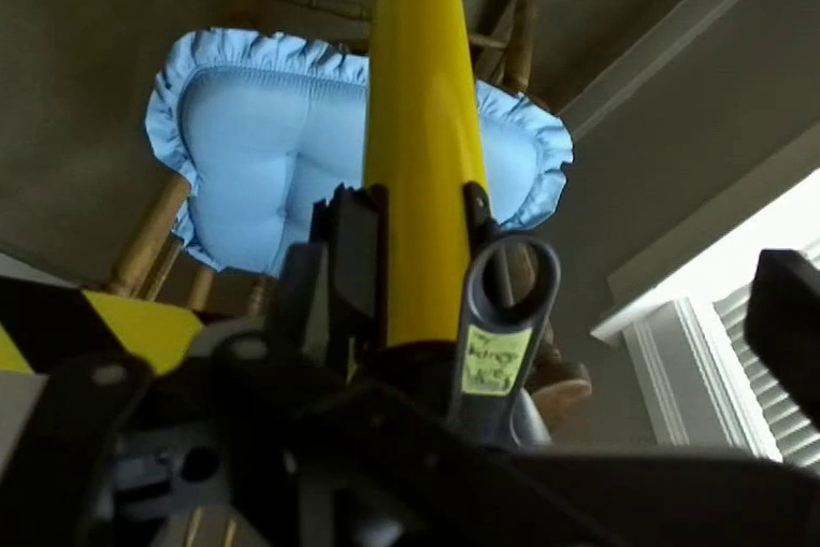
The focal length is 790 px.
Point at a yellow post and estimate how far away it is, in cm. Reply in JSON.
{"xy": [426, 161], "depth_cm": 36.3}
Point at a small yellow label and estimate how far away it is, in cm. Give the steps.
Location: (497, 349)
Opposite edges: (464, 359), (522, 363)
Size in the image = sqrt((522 - 464)^2 + (363 - 359)^2) = 58 px
Actual size: about 1.6 cm
Depth = focal length * actual size / size in the image = 790 * 1.6 / 58 = 21.8 cm
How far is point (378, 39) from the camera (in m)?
0.478
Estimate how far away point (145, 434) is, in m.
0.104
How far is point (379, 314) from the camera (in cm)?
29.5
